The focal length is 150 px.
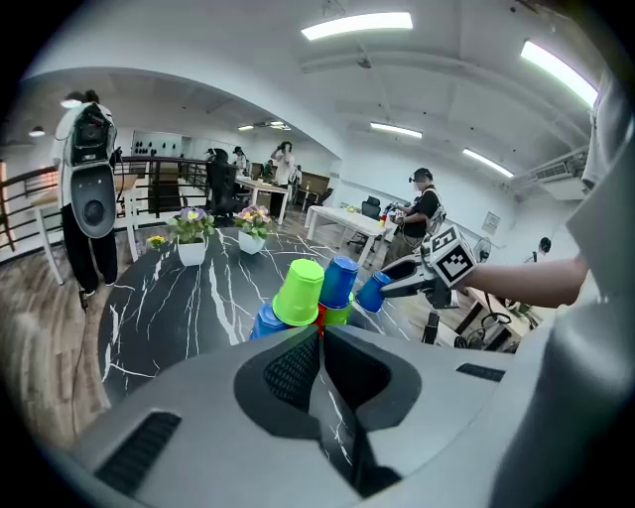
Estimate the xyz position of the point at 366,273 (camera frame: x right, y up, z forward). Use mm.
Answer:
(196, -87, 600)

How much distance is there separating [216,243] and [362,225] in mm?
1363

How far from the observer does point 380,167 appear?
12.801ft

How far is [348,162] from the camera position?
4.317m

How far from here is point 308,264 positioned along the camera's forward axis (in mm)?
210

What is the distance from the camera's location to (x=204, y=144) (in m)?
3.498

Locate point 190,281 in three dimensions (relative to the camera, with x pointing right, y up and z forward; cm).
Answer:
(-29.9, -6.7, 28.3)

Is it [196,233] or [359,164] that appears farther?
[359,164]

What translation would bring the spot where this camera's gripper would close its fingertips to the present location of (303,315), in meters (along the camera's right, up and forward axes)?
(-0.030, -0.035, 0.091)

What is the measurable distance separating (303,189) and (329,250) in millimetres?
5071

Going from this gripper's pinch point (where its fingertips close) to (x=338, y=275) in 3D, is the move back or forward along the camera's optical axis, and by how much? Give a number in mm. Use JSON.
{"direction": "forward", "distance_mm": 133}

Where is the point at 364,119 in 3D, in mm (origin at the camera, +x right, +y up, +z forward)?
(1209, 3526, 3119)

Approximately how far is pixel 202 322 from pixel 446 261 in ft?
1.434

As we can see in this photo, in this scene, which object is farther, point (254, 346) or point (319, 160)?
point (319, 160)

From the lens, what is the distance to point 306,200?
5.077 meters

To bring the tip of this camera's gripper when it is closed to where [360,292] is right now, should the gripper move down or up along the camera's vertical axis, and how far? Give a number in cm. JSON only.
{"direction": "down", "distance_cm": 3.9}

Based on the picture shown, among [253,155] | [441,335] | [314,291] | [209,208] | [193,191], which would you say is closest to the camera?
[314,291]

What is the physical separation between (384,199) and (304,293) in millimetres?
4670

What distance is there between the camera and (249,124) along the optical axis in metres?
3.951

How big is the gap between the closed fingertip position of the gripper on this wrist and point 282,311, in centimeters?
11.3

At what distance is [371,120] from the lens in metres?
3.070

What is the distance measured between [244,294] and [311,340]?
281 millimetres

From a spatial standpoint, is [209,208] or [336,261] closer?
[336,261]

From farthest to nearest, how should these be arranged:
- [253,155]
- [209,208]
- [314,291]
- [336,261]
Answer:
[253,155] > [209,208] > [336,261] > [314,291]

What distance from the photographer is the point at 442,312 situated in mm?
1884

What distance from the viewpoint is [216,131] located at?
3.545 m

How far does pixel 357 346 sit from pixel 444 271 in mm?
237
